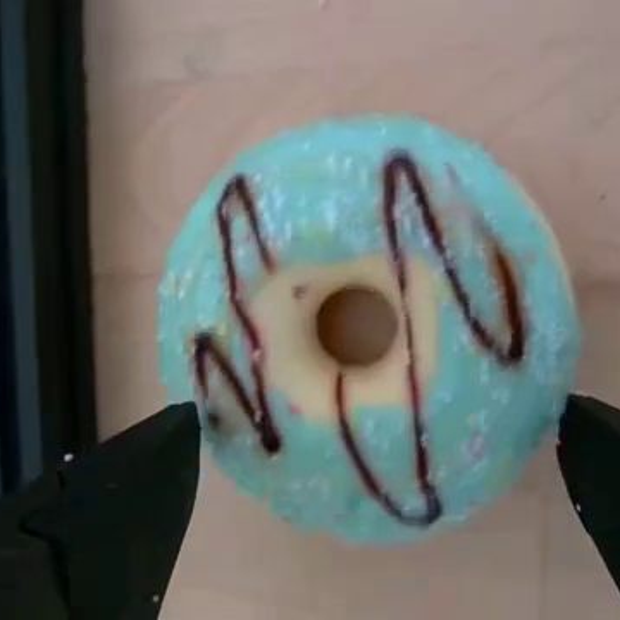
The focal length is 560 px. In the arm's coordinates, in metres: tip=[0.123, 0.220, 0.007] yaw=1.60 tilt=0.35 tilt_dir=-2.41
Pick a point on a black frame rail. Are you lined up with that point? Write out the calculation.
Black frame rail: at (9, 259)
Spot straight below the gripper: (375, 413)
Gap right in the image ≈ -0.096 m
Gap up in the image ≈ 0.032 m
Image right, in the arm's axes = (cos(yaw), sin(yaw)) = (cos(1.60), sin(1.60)) = (-0.029, 1.000)
Image up, in the arm's axes = (-sin(yaw), cos(yaw)) = (-1.000, -0.029)
Move = gap right * image right + gap up * image up = -0.096 * (-0.029, 1.000) + 0.032 * (-1.000, -0.029) = (-0.029, -0.097) m
Target = tip + move = (0.123, 0.220) + (-0.029, -0.097) = (0.094, 0.123) m
Length of the move = sqrt((-0.029)^2 + (-0.097)^2) = 0.101 m
Lined up (within 0.02 m)? 0.101 >= 0.02, so no
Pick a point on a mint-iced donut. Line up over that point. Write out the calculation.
Mint-iced donut: at (362, 328)
Spot straight below the gripper: (375, 413)
Gap right in the image ≈ -0.003 m
Gap up in the image ≈ 0.017 m
Image right, in the arm's axes = (cos(yaw), sin(yaw)) = (cos(1.60), sin(1.60)) = (-0.029, 1.000)
Image up, in the arm's axes = (-sin(yaw), cos(yaw)) = (-1.000, -0.029)
Move = gap right * image right + gap up * image up = -0.003 * (-0.029, 1.000) + 0.017 * (-1.000, -0.029) = (-0.017, -0.003) m
Target = tip + move = (0.123, 0.220) + (-0.017, -0.003) = (0.106, 0.217) m
Length of the move = sqrt((-0.017)^2 + (-0.003)^2) = 0.017 m
Lined up to begin with (within 0.02 m)? 0.017 < 0.02, so yes
